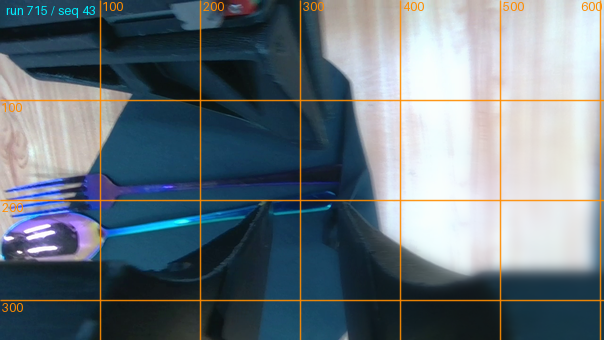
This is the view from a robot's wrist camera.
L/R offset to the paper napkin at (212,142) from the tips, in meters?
Roughly 0.058 meters to the left for the paper napkin at (212,142).
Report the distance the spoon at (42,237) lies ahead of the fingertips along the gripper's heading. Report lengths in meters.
The spoon at (42,237): 0.006 meters.
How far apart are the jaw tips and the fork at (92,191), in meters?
Something like 0.149 meters.
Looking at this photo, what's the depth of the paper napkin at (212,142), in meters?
About 0.189 meters from the camera.
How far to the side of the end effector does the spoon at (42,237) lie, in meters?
My estimate is 0.161 meters to the left.
